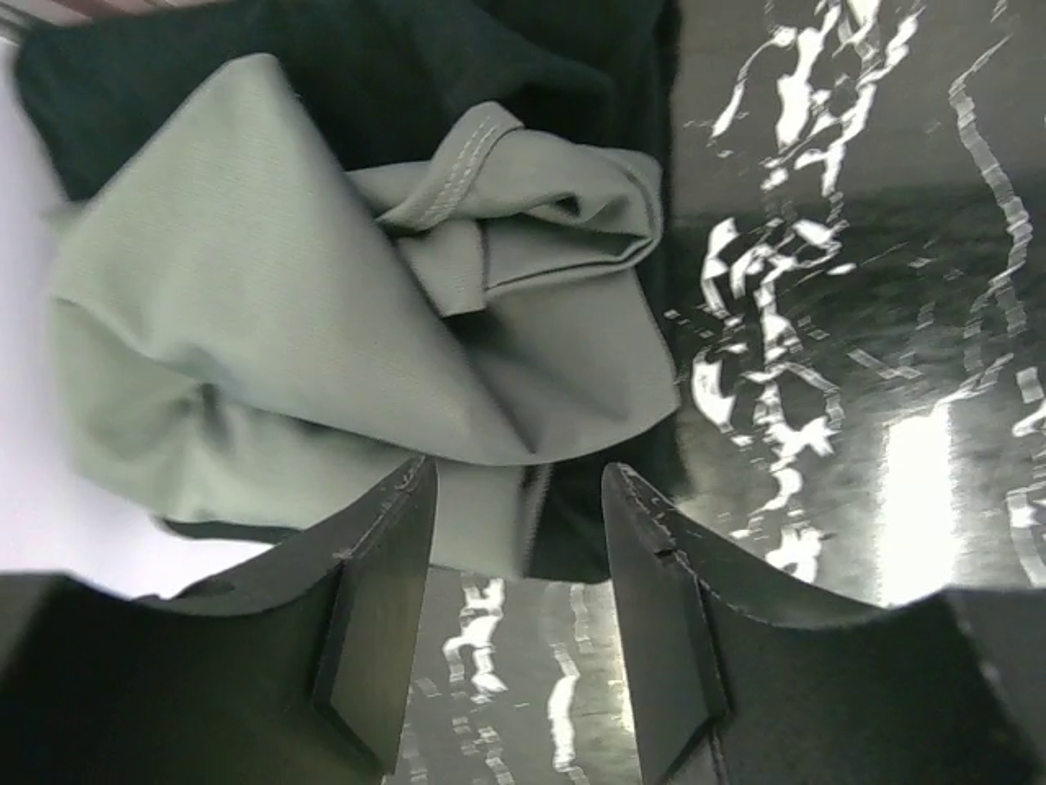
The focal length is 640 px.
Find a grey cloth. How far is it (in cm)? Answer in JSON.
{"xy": [278, 326], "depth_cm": 18.8}
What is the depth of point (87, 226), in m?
0.21
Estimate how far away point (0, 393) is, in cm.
26.0
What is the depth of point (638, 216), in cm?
16.8
